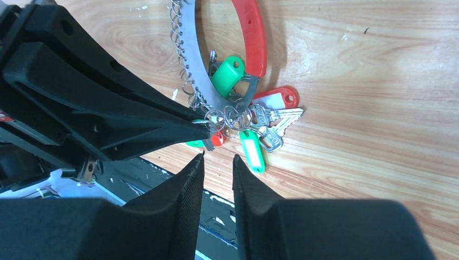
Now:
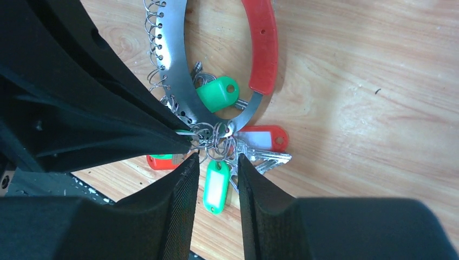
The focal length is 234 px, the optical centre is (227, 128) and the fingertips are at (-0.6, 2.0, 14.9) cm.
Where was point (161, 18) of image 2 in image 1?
[180, 27]
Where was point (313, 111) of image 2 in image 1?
[313, 65]
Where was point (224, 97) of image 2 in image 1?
[234, 72]
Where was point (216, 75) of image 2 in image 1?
[226, 58]
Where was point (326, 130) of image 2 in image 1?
[328, 79]
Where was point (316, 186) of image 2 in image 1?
[331, 132]
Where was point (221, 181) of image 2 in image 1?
[254, 145]
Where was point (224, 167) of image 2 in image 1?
[251, 133]
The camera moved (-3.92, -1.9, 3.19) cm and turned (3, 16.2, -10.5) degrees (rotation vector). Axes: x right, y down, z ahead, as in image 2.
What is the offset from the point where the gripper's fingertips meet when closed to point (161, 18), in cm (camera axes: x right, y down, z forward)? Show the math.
In image 1: (180, 27)
Lens distortion: small
Corrected for the turn = (180, 27) rotated by (-3, -16.2, 10.5) degrees = (128, 19)
Shift in x = 128 - 161 = -33 px
Pixels from centre = 128 - 227 = -99 px
Depth = (focal length * move right - pixels from centre * move ahead) / shift = (234 * (-3.92) - (-99) * 3.19) / (-33) = (-917.28 - (-315.81)) / (-33) = -601.47 / (-33) = 18.2 cm
Right of the camera ≈ -5.2 cm
Down from the camera ≈ -8.7 cm
Offset = (right, down, depth) - fingertips = (-5.2, -8.7, 18.2) - (-0.6, 2.0, 14.9) = (-4.6, -10.7, 3.3) cm
If I closed now, would that point be between the fingertips? no
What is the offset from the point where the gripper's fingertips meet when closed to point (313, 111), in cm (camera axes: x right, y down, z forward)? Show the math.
In image 1: (313, 65)
Lens distortion: small
Corrected for the turn = (313, 65) rotated by (-3, -16.2, 10.5) degrees = (251, 91)
Shift in x = 251 - 313 = -62 px
Pixels from centre = 251 - 227 = 24 px
Depth = (focal length * move right - pixels from centre * move ahead) / shift = (234 * (-3.92) - 24 * 3.19) / (-62) = (-917.28 - 76.56) / (-62) = -993.84 / (-62) = 16.0 cm
Right of the camera = (x - centre x) * depth / focal length = (313 - 227) * 16.0 / 234 = 5.9 cm
Down from the camera = (y - centre y) * depth / focal length = (111 - 128) * 16.0 / 234 = -1.2 cm
Offset = (right, down, depth) - fingertips = (5.9, -1.2, 16.0) - (-0.6, 2.0, 14.9) = (6.5, -3.2, 1.1) cm
If I closed now, would that point be between the fingertips? no
